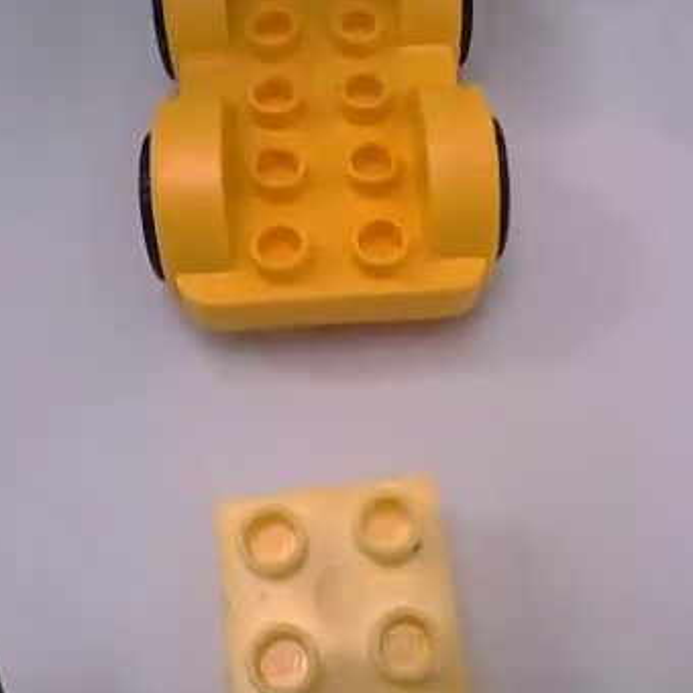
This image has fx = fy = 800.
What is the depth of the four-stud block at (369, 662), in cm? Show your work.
Actual size ≈ 3.2 cm
Edges: (227, 680), (463, 651)
Size in the image = sqrt((463 - 227)^2 + (680 - 651)^2) = 238 px
Depth = focal length * actual size / size in the image = 800 * 3.2 / 238 = 10.8 cm
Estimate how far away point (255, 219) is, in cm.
13.3
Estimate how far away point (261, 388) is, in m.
0.144
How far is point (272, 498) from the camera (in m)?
0.114
